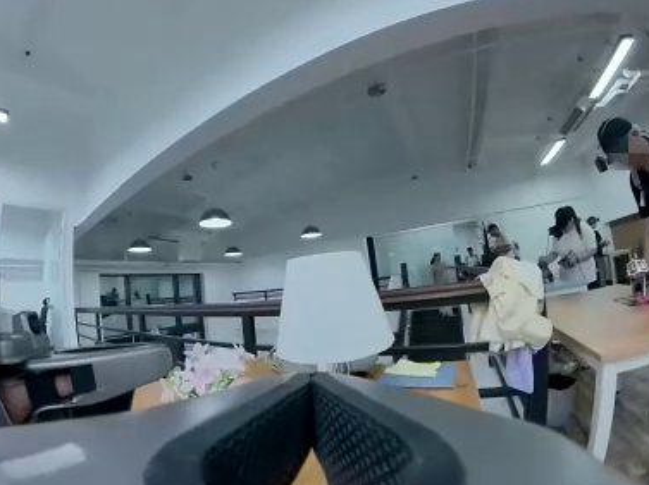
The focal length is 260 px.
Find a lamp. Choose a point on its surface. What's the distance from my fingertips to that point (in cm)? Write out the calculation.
Where the fingertips would meet: at (296, 367), depth: about 10.7 cm
Lamp: at (333, 310), depth: about 38.5 cm
Forward = object depth - fingertip depth = 38.5 - 10.7 = 27.8 cm
Right of the fingertips: about 3.8 cm
Down from the fingertips: about 4.5 cm
Straight-line distance = sqrt(forward^2 + right^2 + down^2) = sqrt(27.8^2 + 3.8^2 + 4.5^2) = 28.4 cm
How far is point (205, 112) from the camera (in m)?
1.484
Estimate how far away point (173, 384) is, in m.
0.452
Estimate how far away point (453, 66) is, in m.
2.400
